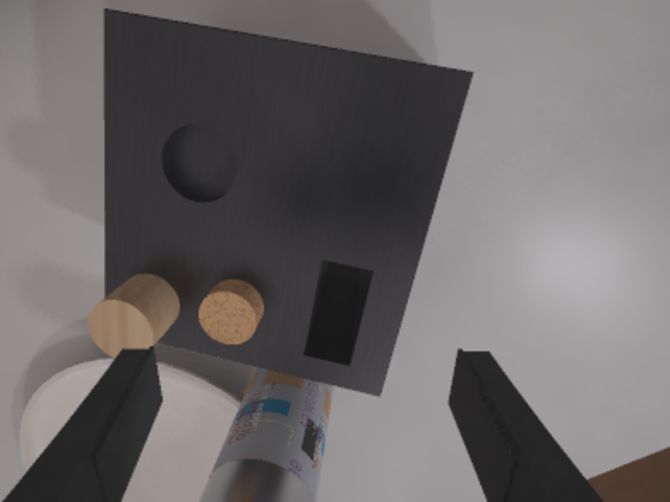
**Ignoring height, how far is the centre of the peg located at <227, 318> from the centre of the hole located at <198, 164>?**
Approximately 5.6 cm

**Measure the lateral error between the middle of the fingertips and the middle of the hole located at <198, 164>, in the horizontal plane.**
Approximately 6.1 cm

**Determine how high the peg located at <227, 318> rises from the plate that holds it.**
Approximately 1.1 cm

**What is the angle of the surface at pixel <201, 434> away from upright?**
Approximately 90°

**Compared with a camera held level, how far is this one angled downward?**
Approximately 68°

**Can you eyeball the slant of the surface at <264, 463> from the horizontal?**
Approximately 89°

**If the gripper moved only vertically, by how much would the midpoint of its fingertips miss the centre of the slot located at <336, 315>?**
Approximately 1.8 cm

